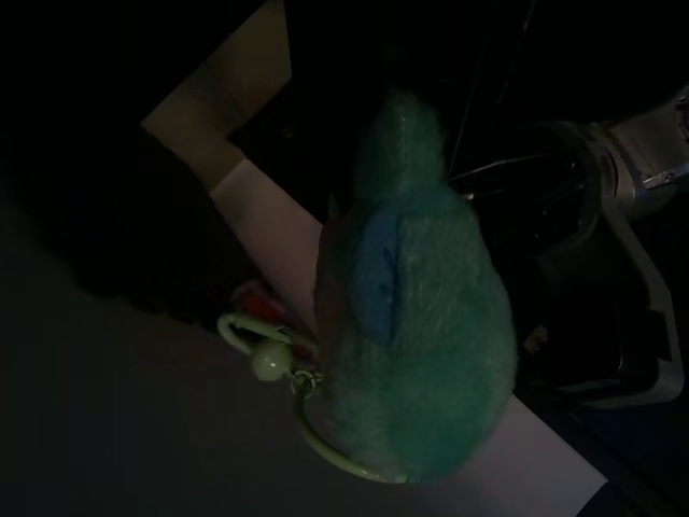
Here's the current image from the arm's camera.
Input: Using depth, how far is the toy at 415,357 from the spot at 349,360?
Output: Around 11 millimeters.
Input: Along the viewing direction, how far away is the spot at 407,379?
Output: It's 68 millimeters away.
Input: From this vantage point, how far off is the toy at 415,357?
Output: 68 millimeters, roughly.
Input: Quick one: depth of the spot at 459,341?
Output: The spot at 459,341 sits about 72 millimeters away.
Input: Measure how much further back the spot at 310,429 is relative to the spot at 421,335.
Output: 54 millimeters more distance.
Input: What's the distance to the spot at 498,393 from the camera position?
Output: 78 millimeters.
Input: What's the distance to the spot at 349,360 from the camera position?
Output: Roughly 70 millimeters from the viewpoint.
